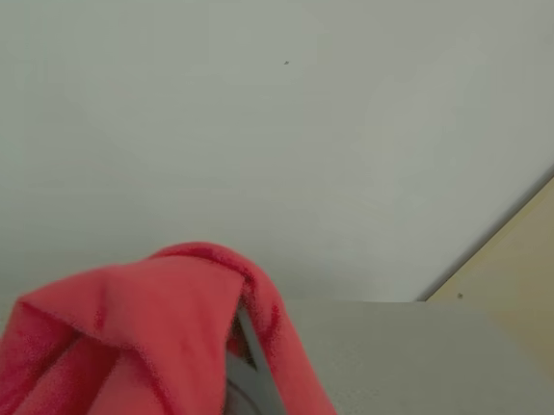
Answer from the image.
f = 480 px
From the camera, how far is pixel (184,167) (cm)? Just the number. 55.5
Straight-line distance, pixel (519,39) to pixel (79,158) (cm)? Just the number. 54.4
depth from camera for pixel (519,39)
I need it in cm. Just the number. 63.6
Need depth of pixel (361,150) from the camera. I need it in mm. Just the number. 660
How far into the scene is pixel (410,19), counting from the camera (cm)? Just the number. 56.4
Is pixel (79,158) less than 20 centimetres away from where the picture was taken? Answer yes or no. no
